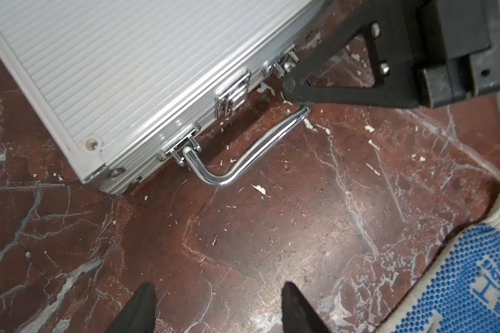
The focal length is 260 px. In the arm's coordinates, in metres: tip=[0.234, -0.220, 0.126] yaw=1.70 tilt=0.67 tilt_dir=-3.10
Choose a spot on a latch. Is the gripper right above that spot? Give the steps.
Latch: at (230, 100)
Where the gripper would land: (207, 247)
Offset right in the image ≈ 0.014 m
Offset up in the image ≈ 0.103 m
Image right, in the arm's axes = (cos(yaw), sin(yaw)) = (cos(1.70), sin(1.70)) = (-0.129, 0.992)
Image up, in the arm's axes = (-sin(yaw), cos(yaw)) = (-0.992, -0.129)
Move = offset right · image right + offset up · image up = 0.014 · (-0.129, 0.992) + 0.103 · (-0.992, -0.129) = (-0.104, 0.001) m
Target = tip + move = (0.234, -0.220) + (-0.104, 0.001) = (0.130, -0.219) m
Distance to move = √((-0.104)² + 0.001²) = 0.104 m
Lined up (within 0.02 m)? 0.104 ≥ 0.02, so no
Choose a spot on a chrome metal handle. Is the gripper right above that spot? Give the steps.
Chrome metal handle: at (273, 135)
Where the gripper would land: (207, 247)
Offset right in the image ≈ 0.052 m
Offset up in the image ≈ 0.083 m
Image right, in the arm's axes = (cos(yaw), sin(yaw)) = (cos(1.70), sin(1.70)) = (-0.129, 0.992)
Image up, in the arm's axes = (-sin(yaw), cos(yaw)) = (-0.992, -0.129)
Move = offset right · image right + offset up · image up = 0.052 · (-0.129, 0.992) + 0.083 · (-0.992, -0.129) = (-0.089, 0.041) m
Target = tip + move = (0.234, -0.220) + (-0.089, 0.041) = (0.145, -0.179) m
Distance to move = √((-0.089)² + 0.041²) = 0.098 m
Lined up (within 0.02 m)? 0.098 ≥ 0.02, so no
